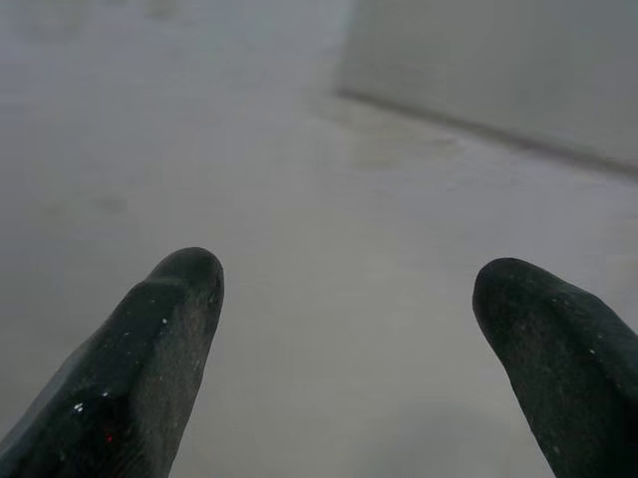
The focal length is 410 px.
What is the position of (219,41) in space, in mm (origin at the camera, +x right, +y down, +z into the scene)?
(-81, -151, 314)

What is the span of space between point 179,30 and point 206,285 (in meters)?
0.30

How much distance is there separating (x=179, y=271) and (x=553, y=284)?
7.6 centimetres

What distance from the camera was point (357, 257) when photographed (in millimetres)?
374

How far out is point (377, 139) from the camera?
322 mm

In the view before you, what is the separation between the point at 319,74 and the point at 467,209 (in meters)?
0.16

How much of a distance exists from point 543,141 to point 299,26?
0.641 ft

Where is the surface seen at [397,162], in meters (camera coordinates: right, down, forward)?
(0.057, -0.060, 0.326)

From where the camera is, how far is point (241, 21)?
0.998ft

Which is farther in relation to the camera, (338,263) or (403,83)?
(338,263)

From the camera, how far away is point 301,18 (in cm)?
29.4

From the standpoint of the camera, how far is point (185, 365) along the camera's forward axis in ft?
0.25

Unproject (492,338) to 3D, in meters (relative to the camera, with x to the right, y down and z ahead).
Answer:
(0.039, 0.023, 0.095)

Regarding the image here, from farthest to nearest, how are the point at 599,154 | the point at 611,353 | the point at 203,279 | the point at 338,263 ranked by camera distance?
the point at 338,263
the point at 599,154
the point at 203,279
the point at 611,353

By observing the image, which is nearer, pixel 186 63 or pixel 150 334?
pixel 150 334

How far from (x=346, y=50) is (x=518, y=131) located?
0.14 meters

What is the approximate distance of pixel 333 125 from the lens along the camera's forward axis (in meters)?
0.32

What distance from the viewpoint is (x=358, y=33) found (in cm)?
28.9

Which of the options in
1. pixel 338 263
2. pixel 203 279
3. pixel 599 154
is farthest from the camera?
pixel 338 263

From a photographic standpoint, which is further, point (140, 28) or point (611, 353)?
point (140, 28)

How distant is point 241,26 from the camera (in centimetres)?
30.6

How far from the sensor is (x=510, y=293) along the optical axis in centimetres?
8.7

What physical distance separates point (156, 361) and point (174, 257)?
0.116ft
